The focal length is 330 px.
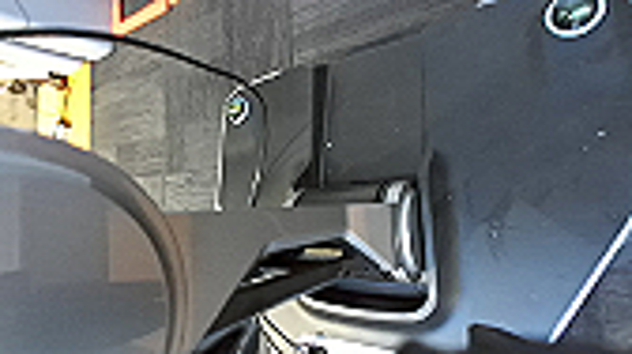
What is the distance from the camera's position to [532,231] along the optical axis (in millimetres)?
381

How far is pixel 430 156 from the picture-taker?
0.456 m

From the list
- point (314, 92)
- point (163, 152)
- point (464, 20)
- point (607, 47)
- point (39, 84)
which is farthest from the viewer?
point (39, 84)

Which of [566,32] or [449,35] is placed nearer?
[566,32]

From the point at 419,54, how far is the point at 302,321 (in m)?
0.475

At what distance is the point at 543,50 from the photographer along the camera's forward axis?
1.322 feet

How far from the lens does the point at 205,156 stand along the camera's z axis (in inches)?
45.19

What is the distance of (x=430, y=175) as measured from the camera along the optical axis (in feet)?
1.490

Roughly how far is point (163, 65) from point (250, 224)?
130.7 centimetres

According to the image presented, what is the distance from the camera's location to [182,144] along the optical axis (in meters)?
1.221

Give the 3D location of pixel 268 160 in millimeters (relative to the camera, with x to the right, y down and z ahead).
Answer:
(-73, -38, 628)

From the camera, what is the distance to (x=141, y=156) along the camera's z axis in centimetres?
136.6

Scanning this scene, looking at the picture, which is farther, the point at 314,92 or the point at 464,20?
the point at 314,92

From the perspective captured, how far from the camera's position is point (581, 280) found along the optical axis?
13.79 inches

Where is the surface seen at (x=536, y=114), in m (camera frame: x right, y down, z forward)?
(0.279, -0.079, 0.398)

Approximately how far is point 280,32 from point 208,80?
32.4 cm

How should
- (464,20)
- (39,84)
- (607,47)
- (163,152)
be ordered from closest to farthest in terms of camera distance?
(607,47) < (464,20) < (163,152) < (39,84)

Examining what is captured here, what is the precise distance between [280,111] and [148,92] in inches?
38.20

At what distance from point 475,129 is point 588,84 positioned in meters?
0.124

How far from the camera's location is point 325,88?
2.029 ft

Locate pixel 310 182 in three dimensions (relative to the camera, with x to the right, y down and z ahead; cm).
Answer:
(0.6, 0.5, 56.7)

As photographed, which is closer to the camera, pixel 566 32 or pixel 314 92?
pixel 566 32

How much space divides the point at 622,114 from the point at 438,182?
202 mm
